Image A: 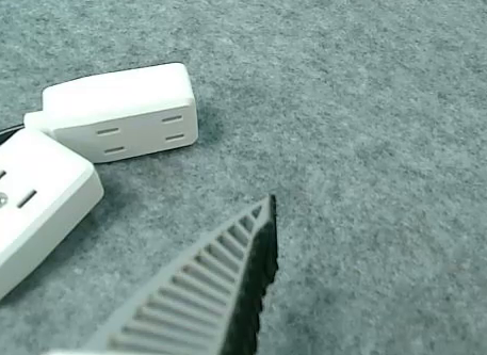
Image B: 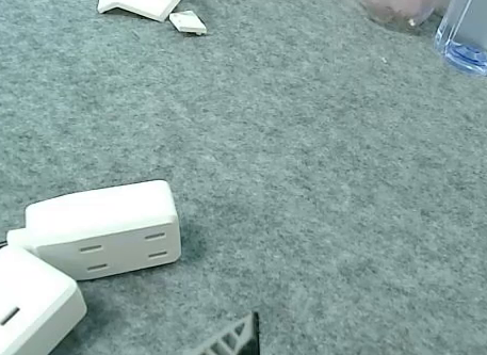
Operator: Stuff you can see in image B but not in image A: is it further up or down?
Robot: up
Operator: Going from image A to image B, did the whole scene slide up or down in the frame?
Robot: down
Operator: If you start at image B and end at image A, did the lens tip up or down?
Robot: down
